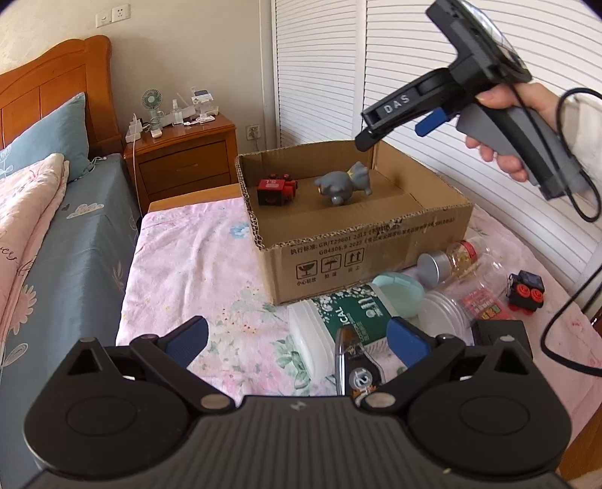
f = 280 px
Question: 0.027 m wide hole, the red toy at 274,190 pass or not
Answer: no

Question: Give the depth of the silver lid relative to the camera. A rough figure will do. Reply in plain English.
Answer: That's 0.27 m.

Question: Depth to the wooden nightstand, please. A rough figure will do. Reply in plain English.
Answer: I'd say 1.04 m.

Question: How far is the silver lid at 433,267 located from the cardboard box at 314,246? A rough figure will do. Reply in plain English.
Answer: I'd say 0.13 m.

